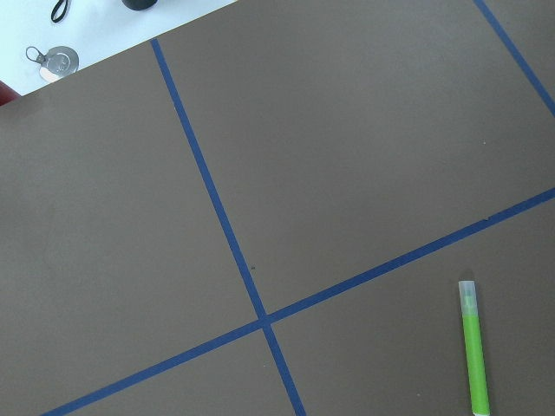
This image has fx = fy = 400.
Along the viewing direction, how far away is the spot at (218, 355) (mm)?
438 millimetres
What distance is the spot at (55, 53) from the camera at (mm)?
677 millimetres
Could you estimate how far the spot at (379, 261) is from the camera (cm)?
44.4 centimetres
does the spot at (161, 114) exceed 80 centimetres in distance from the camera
no
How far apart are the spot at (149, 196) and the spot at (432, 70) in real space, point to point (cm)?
37.9 centimetres
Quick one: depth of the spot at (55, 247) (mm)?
488 millimetres
